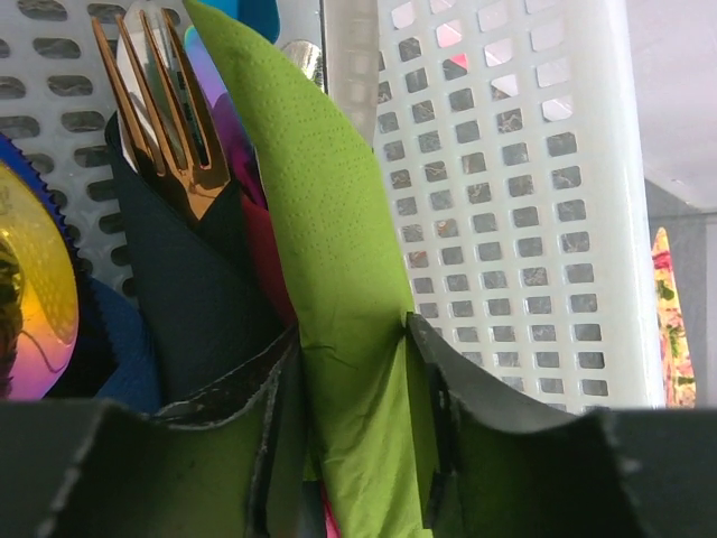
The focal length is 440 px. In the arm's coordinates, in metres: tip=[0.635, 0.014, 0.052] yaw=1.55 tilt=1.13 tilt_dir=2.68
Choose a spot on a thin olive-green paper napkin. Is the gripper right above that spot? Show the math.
Thin olive-green paper napkin: at (347, 283)
Where the gripper would land: (360, 325)
Error right in the picture: about -0.021 m
Error up in the picture: about 0.014 m
Picture right, in the arm's axes = (cos(yaw), sin(yaw)) = (cos(1.55), sin(1.55)) = (0.021, 1.000)
Picture up, in the arm's axes = (-sin(yaw), cos(yaw)) = (-1.000, 0.021)
Move = error right * picture right + error up * picture up = -0.021 * (0.021, 1.000) + 0.014 * (-1.000, 0.021) = (-0.014, -0.021) m
Goal = tip + move = (0.635, 0.014) + (-0.014, -0.021) = (0.621, -0.007) m
Distance to move = sqrt((-0.014)^2 + (-0.021)^2) = 0.025 m
Lined up (within 0.02 m)? 0.025 >= 0.02, so no
